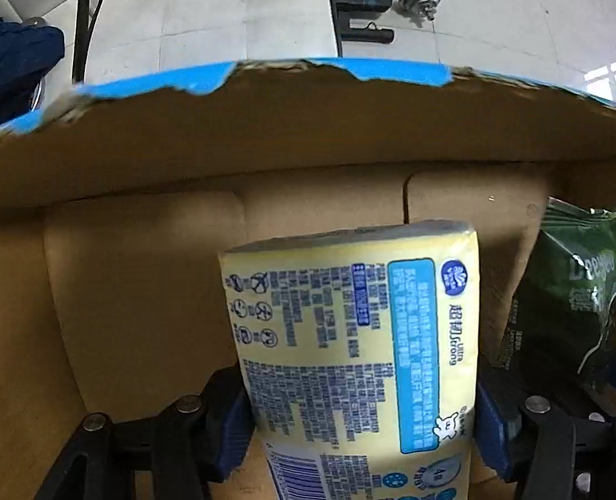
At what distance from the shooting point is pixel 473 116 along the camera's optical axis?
8.5 centimetres

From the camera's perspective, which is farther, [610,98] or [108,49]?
[610,98]

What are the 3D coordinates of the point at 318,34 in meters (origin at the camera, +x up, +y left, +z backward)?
(0.326, -0.005, -0.449)

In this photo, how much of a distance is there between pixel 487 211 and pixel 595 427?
128 millimetres

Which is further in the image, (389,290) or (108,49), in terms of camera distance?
(108,49)

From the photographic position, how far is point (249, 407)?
0.303 ft

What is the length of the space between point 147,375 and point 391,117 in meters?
0.171

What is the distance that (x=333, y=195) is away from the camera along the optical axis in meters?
0.167

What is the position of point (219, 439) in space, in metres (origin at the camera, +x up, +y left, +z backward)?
(-0.045, 0.023, -0.072)

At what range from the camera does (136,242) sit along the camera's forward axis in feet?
0.524

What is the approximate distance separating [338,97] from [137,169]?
0.085 metres

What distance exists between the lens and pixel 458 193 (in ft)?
0.530

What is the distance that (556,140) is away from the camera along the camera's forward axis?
4.19 inches

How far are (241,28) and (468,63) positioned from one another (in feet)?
2.657

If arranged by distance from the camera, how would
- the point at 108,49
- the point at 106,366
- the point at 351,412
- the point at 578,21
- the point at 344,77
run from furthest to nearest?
the point at 578,21 > the point at 108,49 > the point at 106,366 > the point at 351,412 > the point at 344,77

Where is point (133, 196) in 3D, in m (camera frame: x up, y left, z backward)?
(0.026, 0.089, -0.157)

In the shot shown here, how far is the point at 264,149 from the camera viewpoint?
116 millimetres

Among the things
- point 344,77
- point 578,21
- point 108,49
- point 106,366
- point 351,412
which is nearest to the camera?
point 344,77

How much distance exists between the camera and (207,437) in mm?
73

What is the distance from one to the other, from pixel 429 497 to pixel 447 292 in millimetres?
67

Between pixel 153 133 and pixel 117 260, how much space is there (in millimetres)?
106

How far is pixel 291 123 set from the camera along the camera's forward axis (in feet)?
0.291

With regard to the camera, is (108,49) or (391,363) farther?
(108,49)
